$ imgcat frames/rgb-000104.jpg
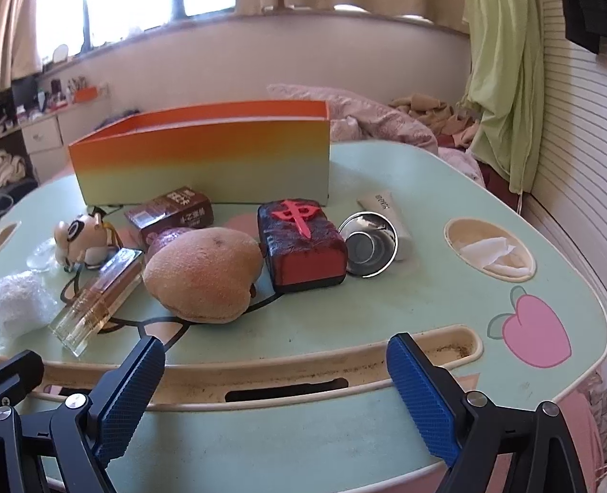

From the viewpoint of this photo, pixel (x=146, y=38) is 107.8 cm away.
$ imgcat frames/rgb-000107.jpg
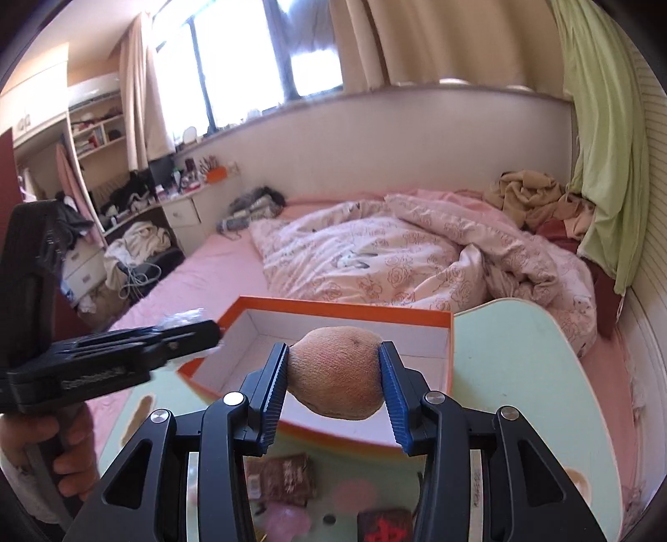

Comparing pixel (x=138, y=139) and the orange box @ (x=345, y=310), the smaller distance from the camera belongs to the orange box @ (x=345, y=310).
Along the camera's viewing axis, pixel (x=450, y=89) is 76.2 cm out.
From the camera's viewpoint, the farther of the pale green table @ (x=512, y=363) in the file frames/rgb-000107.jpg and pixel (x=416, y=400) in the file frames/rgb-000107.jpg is the pale green table @ (x=512, y=363) in the file frames/rgb-000107.jpg.
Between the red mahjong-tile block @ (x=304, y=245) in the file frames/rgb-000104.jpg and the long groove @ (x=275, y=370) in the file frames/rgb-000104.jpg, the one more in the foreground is the long groove.
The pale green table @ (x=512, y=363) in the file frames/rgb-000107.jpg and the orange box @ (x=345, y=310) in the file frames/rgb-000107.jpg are 19.0 cm apart.
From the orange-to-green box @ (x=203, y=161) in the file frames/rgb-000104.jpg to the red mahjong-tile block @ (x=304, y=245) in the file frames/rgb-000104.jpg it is 12.2 cm.
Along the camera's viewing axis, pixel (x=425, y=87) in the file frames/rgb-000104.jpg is 109.6 cm out.
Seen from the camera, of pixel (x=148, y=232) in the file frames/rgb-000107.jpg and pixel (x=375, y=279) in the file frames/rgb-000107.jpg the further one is pixel (x=148, y=232) in the file frames/rgb-000107.jpg.
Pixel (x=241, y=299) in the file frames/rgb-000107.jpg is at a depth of 29.8 cm.
